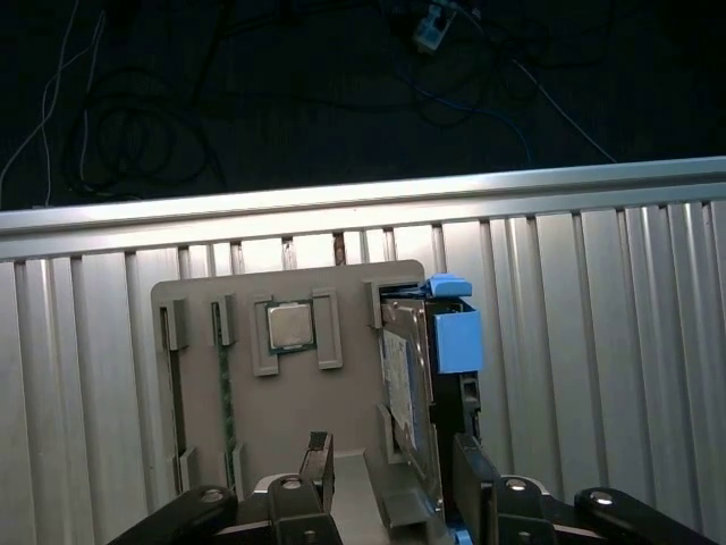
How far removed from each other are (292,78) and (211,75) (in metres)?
0.209

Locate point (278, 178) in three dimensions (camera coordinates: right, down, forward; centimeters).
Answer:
(-22.2, -26.2, 117.8)

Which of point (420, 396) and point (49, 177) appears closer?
point (420, 396)

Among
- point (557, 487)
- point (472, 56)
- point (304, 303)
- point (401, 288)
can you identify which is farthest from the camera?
point (472, 56)

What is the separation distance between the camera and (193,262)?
344mm

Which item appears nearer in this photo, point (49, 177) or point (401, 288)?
point (401, 288)

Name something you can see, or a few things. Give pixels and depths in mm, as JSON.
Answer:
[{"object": "grey parts tray", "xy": [342, 410], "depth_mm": 340}, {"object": "disk", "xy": [422, 376], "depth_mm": 208}, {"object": "processor chip", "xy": [292, 327], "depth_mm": 331}]

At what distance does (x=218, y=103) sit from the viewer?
1.167m

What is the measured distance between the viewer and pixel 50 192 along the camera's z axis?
1.129 metres

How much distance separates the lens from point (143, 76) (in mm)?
1153

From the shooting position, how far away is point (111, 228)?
0.339 metres

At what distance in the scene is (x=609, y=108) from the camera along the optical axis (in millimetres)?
1281

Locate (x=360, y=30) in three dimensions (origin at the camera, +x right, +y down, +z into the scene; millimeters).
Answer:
(-8, -672, 1205)

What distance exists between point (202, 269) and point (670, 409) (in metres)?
0.400

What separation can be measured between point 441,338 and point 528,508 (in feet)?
0.319

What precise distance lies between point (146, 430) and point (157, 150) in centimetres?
100.2

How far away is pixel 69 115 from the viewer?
1.140 metres

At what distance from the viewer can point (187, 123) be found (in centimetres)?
116.0
